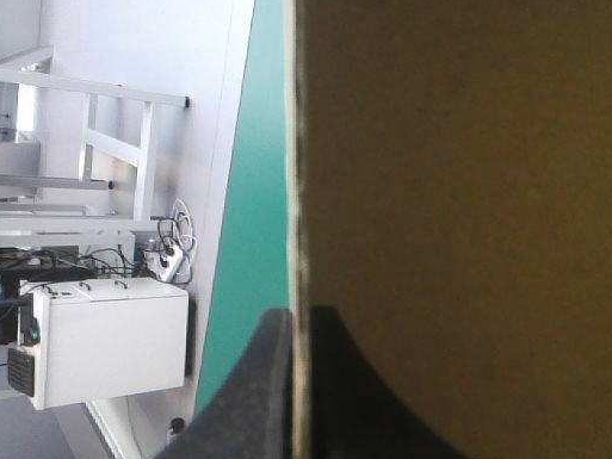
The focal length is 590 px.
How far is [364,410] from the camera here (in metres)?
0.08

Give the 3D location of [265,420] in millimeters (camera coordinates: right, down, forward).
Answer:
(-5, 25, 79)

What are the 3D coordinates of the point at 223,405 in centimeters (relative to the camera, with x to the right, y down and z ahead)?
(-1.1, 2.4, 8.3)

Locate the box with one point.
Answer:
(478, 177)

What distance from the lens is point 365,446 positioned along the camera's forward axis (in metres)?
0.07

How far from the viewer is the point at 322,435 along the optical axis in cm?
7.5

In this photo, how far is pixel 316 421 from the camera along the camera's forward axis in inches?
3.12

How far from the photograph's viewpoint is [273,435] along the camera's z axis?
0.246 ft

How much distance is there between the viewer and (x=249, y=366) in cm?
9.3

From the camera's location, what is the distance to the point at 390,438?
0.243ft

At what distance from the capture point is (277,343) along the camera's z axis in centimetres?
9.9
